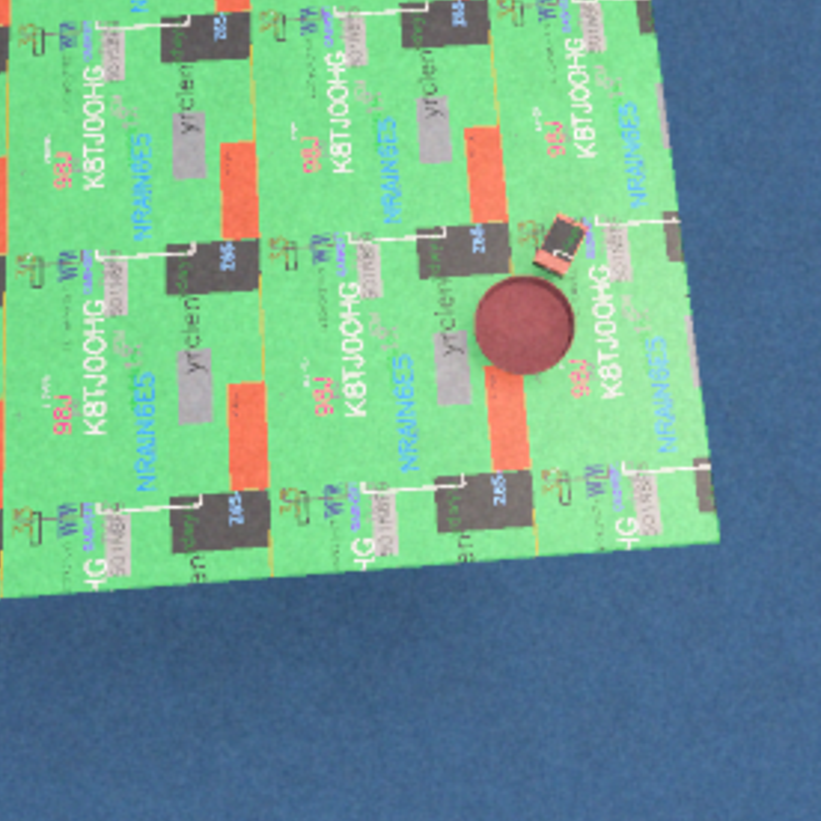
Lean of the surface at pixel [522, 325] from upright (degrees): 90
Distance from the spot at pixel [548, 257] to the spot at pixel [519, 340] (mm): 83
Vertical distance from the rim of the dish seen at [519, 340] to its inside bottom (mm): 17
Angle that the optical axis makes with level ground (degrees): 81
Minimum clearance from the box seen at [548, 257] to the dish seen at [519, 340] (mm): 13
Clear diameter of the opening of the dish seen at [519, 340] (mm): 91
